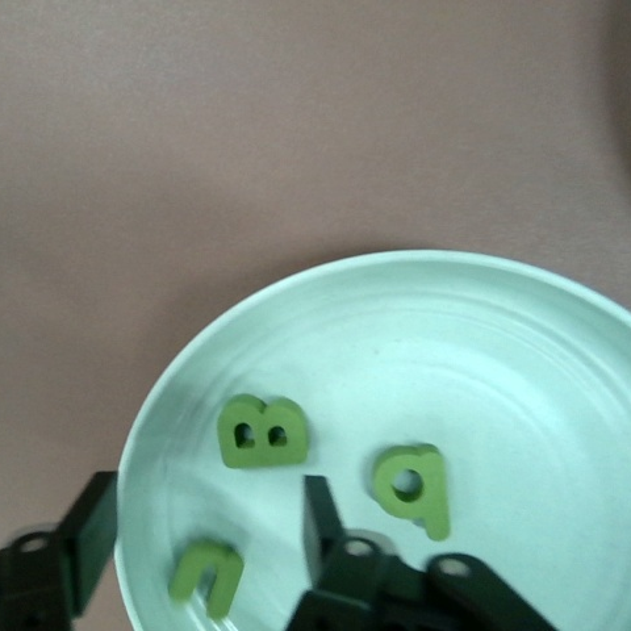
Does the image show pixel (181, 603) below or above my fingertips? below
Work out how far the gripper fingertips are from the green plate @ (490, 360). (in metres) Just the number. 0.104
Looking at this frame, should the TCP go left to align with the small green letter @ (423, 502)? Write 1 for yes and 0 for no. 0
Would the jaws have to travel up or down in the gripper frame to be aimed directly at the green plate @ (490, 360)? up
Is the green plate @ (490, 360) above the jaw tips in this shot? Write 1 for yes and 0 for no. 1
